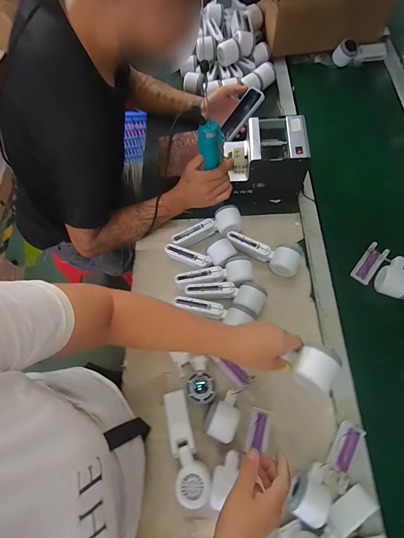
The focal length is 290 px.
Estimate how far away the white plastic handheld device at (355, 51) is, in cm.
90.1
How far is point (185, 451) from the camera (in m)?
0.481
